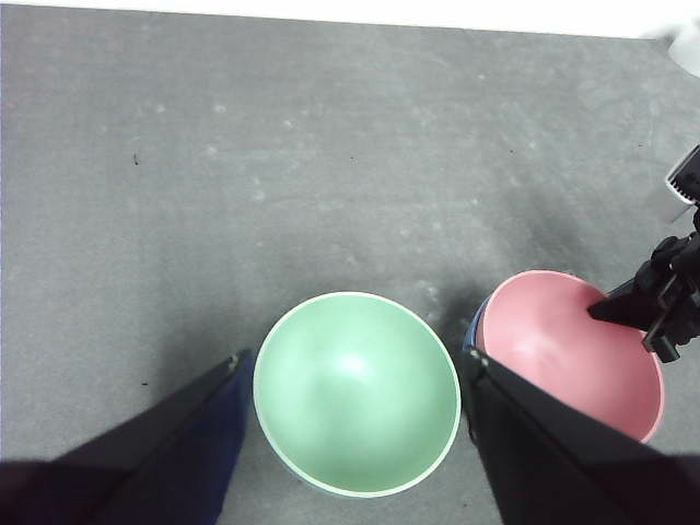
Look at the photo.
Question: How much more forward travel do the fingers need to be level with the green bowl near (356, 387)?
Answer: Roughly 24.0 cm ahead of the tips.

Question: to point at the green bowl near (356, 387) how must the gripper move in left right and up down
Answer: Translate 0.2 cm left and 17.3 cm down.

